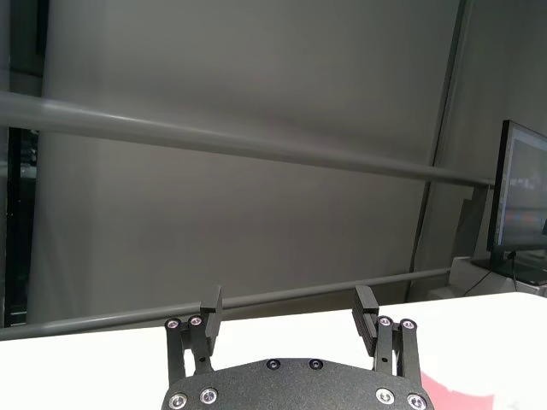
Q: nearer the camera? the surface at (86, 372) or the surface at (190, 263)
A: the surface at (86, 372)
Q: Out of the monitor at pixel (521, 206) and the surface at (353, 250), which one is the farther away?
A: the surface at (353, 250)
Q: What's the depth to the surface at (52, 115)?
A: 463 millimetres
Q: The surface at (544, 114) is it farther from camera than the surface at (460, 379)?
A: yes
